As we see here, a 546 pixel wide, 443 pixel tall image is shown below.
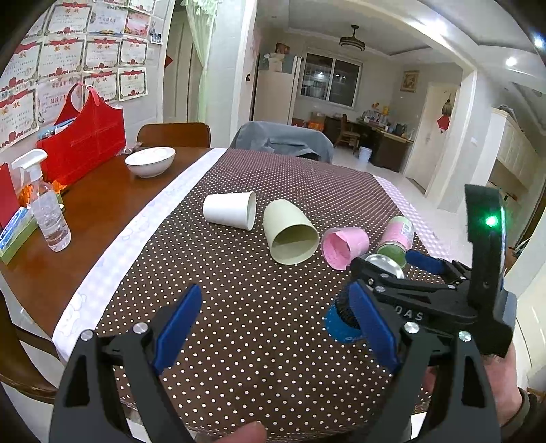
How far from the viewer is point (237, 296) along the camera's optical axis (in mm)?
277

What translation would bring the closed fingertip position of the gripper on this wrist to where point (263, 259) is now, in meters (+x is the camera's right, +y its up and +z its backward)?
(-0.018, -0.016, -0.211)

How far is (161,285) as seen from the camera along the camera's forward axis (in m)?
0.266

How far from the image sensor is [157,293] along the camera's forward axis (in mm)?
253

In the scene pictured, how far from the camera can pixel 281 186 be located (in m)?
0.568

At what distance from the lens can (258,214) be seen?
447 millimetres

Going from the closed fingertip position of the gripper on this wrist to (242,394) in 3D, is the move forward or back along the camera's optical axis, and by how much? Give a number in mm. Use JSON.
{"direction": "forward", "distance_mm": 38}

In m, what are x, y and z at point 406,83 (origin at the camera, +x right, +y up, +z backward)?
(2.890, 3.169, -3.069)

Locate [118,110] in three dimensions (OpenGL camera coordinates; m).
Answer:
(-0.672, 0.512, -0.610)

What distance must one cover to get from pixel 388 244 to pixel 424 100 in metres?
4.279

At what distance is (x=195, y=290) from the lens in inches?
4.18

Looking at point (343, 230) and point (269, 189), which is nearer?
point (343, 230)

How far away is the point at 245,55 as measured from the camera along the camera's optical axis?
1.734 m

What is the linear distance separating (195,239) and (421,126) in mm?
4298

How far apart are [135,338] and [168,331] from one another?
0.048 ft

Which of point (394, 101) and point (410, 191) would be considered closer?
point (410, 191)

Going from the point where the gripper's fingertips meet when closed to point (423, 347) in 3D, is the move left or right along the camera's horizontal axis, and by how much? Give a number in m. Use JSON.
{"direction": "right", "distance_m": 0.056}

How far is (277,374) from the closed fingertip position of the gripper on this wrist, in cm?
14.3

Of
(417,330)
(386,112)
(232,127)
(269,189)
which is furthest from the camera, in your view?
(386,112)

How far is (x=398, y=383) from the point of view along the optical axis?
0.140 ft

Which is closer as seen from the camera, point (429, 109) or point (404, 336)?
point (404, 336)

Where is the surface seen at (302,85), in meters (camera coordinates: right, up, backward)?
(0.646, 3.342, -4.056)

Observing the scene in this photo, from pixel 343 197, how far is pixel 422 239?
0.259 meters

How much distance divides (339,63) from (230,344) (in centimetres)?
546.4

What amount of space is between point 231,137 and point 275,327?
2.419 meters

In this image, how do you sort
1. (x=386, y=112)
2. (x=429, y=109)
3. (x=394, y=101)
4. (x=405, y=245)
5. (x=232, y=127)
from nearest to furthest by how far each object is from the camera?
(x=405, y=245), (x=232, y=127), (x=429, y=109), (x=394, y=101), (x=386, y=112)

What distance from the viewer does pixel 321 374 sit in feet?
0.649
